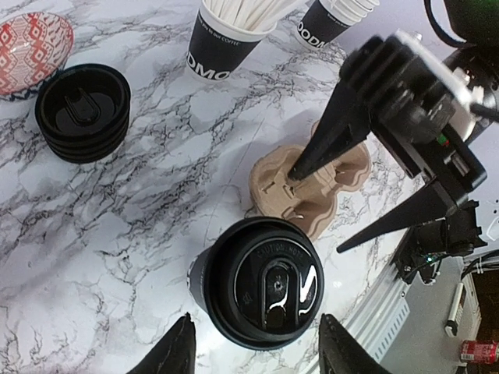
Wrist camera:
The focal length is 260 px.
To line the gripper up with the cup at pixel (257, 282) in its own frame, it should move 0.1 cm to the right and 2.1 cm down.
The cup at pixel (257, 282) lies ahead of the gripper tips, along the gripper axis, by 4.8 cm.
